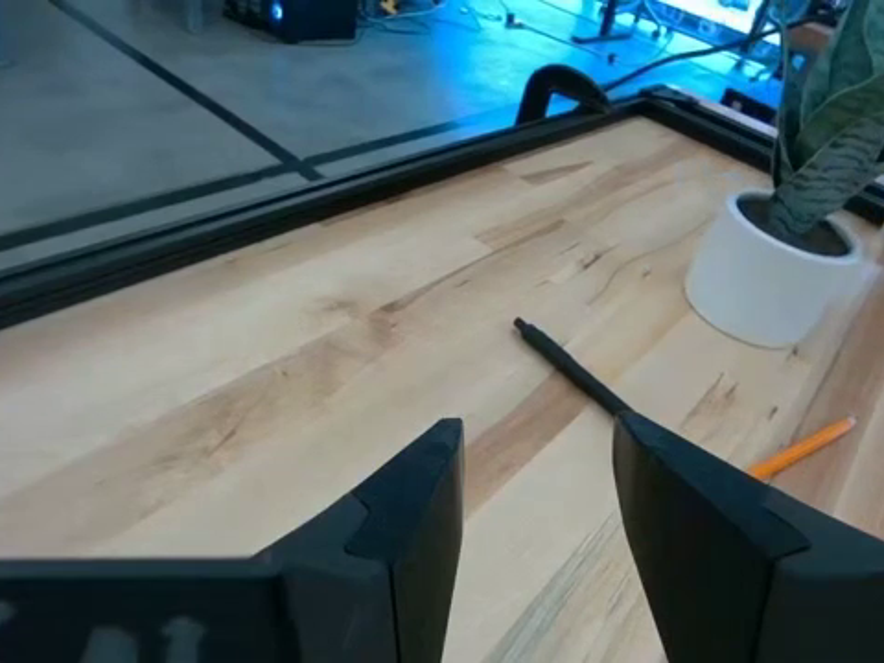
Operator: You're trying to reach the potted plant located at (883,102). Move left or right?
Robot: For the potted plant located at (883,102), it's right.
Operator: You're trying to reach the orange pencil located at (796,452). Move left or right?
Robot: For the orange pencil located at (796,452), it's right.
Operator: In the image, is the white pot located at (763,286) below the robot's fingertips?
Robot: No.
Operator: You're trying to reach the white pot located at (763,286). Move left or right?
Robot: For the white pot located at (763,286), it's right.
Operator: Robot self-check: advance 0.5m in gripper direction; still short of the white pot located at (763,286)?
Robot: no
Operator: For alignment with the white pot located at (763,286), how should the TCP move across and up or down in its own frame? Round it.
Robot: Go 18cm right and 5cm down.
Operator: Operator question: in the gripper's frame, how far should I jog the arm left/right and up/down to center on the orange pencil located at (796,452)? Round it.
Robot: Move 17cm right and 12cm down.
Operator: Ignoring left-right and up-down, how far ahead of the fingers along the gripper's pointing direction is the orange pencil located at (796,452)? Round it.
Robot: Still 20cm.
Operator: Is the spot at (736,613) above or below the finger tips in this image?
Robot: In the image, the spot at (736,613) is below the finger tips.
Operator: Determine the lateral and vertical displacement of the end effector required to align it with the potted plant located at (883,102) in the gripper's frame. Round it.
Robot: You'd move 21cm right and 7cm up.
